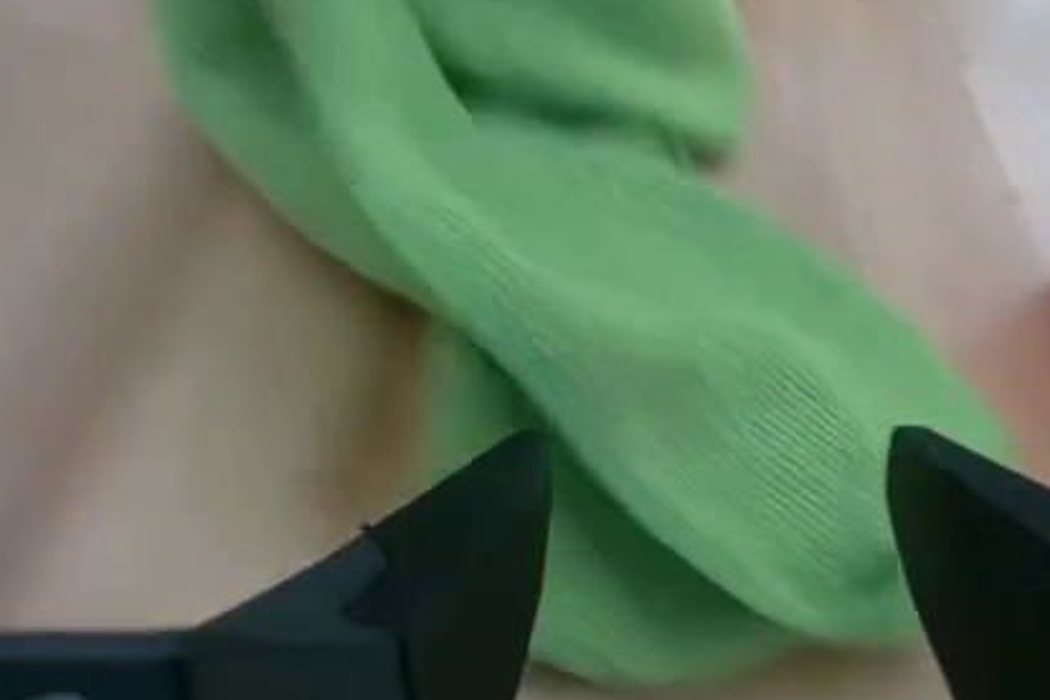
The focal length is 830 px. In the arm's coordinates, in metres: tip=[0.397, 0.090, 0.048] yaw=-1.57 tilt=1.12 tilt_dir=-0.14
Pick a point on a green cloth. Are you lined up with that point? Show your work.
Green cloth: pixel (450, 29)
Where the gripper would land if lowered straight down: (616, 614)
Error right in the picture ≈ -0.052 m
Error up in the picture ≈ 0.129 m
Picture right, in the arm's axes = (cos(yaw), sin(yaw)) = (cos(-1.57), sin(-1.57)) = (0.001, -1.000)
Picture up, in the arm's axes = (-sin(yaw), cos(yaw)) = (1.000, 0.001)
Move = error right × picture right + error up × picture up = -0.052 × (0.001, -1.000) + 0.129 × (1.000, 0.001) = (0.129, 0.052) m
Goal = tip + move = (0.397, 0.090) + (0.129, 0.052) = (0.526, 0.142) m
Distance to move = √(0.129² + 0.052²) = 0.139 m
Lined up (within 0.02 m)? 0.139 ≥ 0.02, so no
